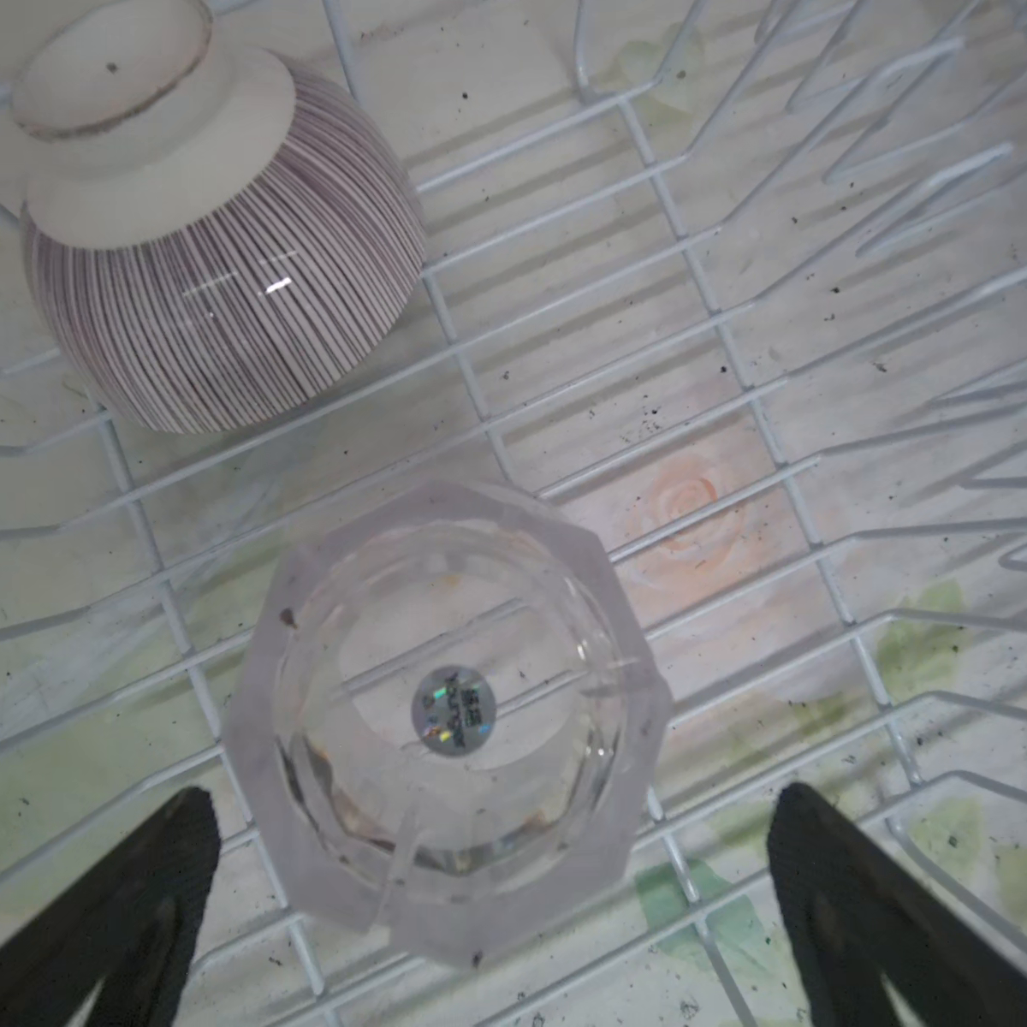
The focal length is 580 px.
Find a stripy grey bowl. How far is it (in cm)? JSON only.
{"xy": [223, 240], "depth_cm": 13.0}
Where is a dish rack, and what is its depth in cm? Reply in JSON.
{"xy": [925, 418], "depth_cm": 21.1}
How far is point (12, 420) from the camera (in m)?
0.201
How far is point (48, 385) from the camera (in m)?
0.203
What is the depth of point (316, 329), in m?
0.144
